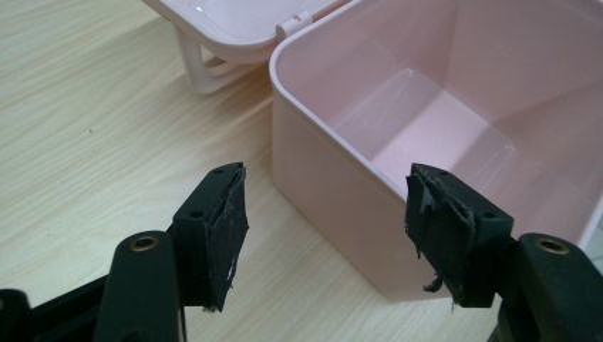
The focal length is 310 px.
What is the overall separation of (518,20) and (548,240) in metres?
0.245

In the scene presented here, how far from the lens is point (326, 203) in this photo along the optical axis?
193 mm

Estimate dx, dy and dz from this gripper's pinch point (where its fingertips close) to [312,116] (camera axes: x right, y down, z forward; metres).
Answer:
(-0.005, -0.032, 0.025)

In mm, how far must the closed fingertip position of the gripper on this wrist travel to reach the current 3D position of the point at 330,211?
86

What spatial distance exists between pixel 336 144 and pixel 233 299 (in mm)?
145

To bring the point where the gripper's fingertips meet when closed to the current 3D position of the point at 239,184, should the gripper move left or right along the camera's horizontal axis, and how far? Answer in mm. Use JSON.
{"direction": "left", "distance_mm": 27}

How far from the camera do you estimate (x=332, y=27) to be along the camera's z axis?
177mm

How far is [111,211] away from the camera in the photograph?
0.235 meters

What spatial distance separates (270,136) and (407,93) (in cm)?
15.2

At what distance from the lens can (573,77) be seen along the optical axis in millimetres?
235

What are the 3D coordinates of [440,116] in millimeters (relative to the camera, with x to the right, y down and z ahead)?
(140, -55, 310)

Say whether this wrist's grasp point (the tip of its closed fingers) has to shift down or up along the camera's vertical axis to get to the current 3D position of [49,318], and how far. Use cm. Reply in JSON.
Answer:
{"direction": "down", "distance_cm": 2.1}

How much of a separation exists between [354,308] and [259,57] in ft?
0.593

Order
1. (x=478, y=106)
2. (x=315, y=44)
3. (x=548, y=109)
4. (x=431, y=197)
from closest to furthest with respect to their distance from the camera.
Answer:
(x=431, y=197), (x=315, y=44), (x=548, y=109), (x=478, y=106)

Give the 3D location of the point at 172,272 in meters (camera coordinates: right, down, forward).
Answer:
(-0.025, 0.020, 0.059)

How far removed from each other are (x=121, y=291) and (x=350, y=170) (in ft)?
0.347

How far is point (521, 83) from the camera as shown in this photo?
0.867ft

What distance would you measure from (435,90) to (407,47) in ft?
0.189

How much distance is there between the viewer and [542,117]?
26.7 centimetres

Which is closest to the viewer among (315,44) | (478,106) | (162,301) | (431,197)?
(162,301)

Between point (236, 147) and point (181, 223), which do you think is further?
point (236, 147)

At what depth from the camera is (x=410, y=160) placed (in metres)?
0.282

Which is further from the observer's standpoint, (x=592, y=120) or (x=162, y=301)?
(x=592, y=120)

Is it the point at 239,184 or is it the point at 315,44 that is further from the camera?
the point at 315,44

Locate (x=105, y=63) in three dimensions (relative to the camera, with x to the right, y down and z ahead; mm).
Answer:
(-189, -104, 297)

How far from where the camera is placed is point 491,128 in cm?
30.7

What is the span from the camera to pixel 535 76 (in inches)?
9.94
